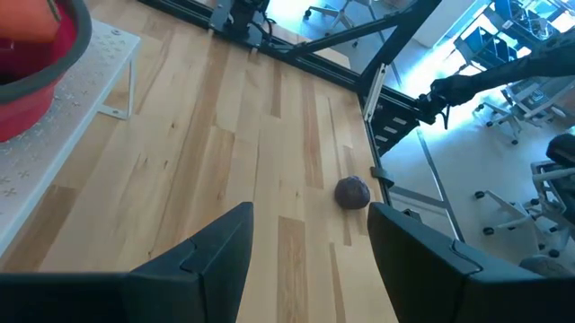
Estimate the true distance between the surface at (x=415, y=54) and the surface at (x=34, y=65). [mm]
Answer: 4405 mm
The surface at (x=529, y=206) is how far from the surface at (x=241, y=289) (mm)?
Answer: 3342 mm
The surface at (x=529, y=206) is further than the surface at (x=241, y=289) by how much (mm)?
Answer: 2508 mm
